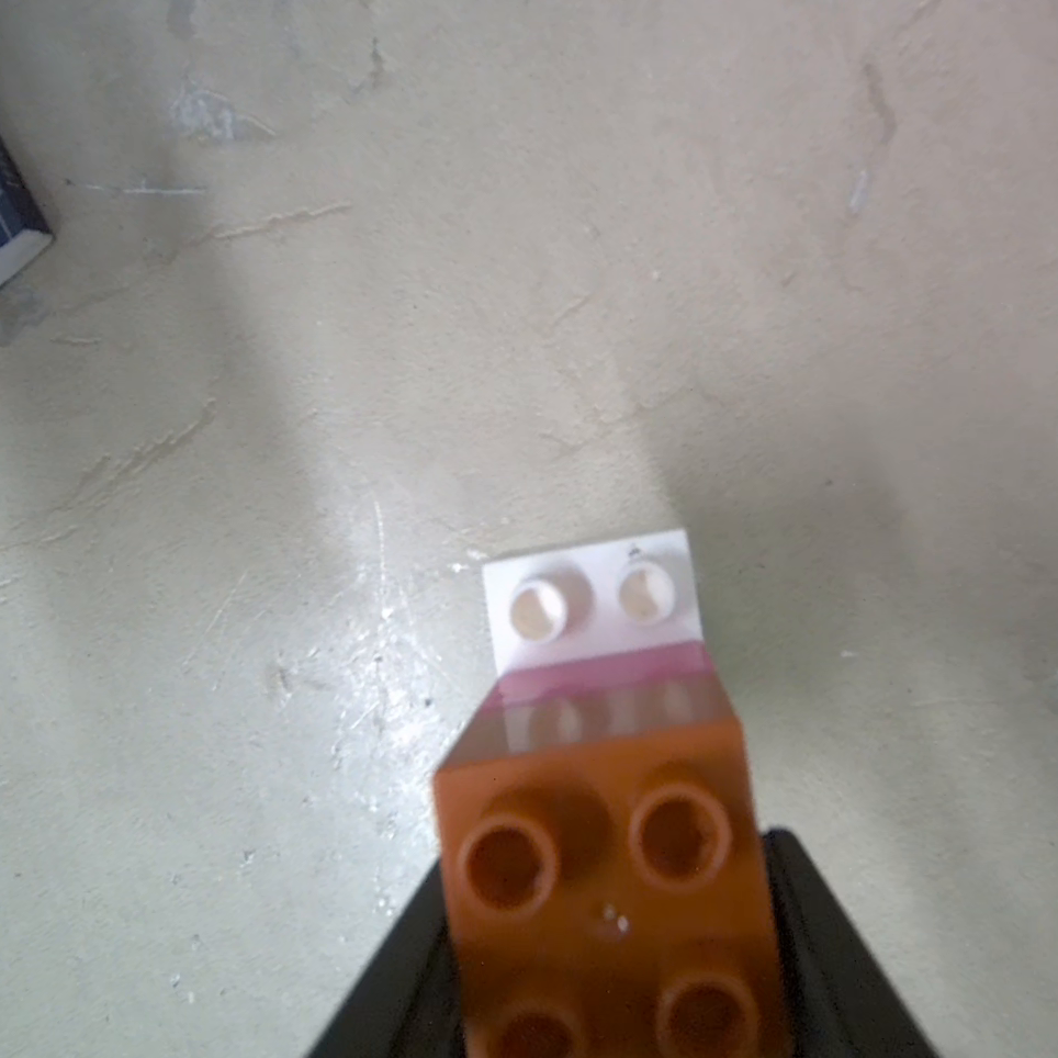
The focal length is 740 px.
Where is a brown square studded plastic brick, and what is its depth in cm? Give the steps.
Location: (608, 929)
Endpoints: (446, 910), (762, 864)
Apparent size = √((762 - 446)² + (910 - 864)²) = 319 px
True size ≈ 3.3 cm
Distance = focal length × true size / apparent size = 740 × 3.3 / 319 = 7.7 cm
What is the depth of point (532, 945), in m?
0.075
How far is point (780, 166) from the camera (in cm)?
17.0
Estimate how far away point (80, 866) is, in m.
0.194
